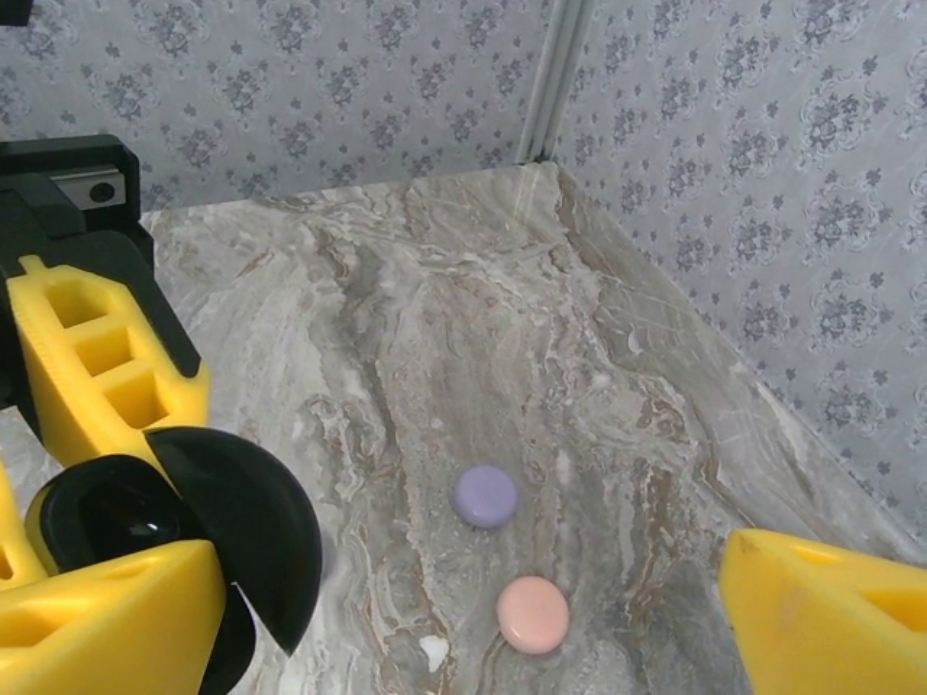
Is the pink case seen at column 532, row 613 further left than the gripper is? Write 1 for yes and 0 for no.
0

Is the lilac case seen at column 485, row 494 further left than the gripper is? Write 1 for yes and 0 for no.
0

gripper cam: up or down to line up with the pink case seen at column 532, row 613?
down

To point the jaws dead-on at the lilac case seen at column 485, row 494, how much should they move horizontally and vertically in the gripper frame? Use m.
0.013 m right, 0.218 m down

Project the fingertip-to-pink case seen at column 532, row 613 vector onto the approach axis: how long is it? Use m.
0.192 m

